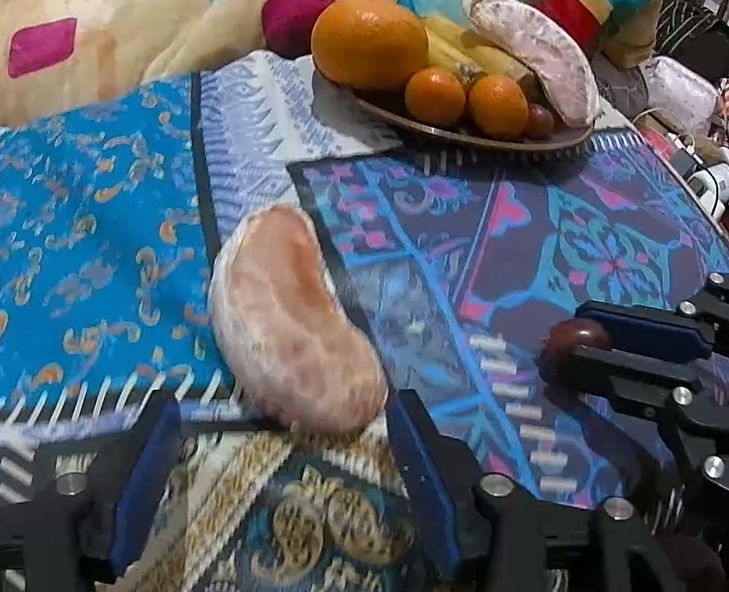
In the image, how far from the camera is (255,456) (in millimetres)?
130

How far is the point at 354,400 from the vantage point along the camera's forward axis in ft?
0.435

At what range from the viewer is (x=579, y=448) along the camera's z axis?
0.461 feet

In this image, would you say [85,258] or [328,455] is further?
[85,258]

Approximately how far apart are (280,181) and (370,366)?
0.357ft

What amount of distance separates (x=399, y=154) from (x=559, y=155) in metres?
0.113

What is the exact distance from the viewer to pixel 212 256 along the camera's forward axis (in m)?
0.170

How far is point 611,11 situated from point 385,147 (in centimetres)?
58.8

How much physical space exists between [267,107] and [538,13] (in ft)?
0.637

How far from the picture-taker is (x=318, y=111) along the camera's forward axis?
243 mm

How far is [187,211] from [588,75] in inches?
10.20

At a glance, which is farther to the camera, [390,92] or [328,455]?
[390,92]

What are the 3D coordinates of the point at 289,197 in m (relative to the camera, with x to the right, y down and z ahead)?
(-0.034, -0.046, 0.200)

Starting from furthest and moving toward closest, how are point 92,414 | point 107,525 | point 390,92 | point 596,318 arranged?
1. point 390,92
2. point 596,318
3. point 92,414
4. point 107,525

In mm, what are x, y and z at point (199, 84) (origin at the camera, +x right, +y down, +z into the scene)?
(-107, -146, 259)

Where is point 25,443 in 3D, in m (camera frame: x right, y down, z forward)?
(-0.118, 0.055, 0.115)

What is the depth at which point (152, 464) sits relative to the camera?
8.5cm

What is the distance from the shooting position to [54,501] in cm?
6.0

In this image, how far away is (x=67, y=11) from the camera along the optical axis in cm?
36.5

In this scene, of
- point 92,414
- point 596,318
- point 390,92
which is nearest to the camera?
point 92,414

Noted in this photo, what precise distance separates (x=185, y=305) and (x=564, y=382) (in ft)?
0.473

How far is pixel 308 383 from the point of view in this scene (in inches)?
4.94

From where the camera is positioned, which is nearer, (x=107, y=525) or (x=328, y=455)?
(x=107, y=525)
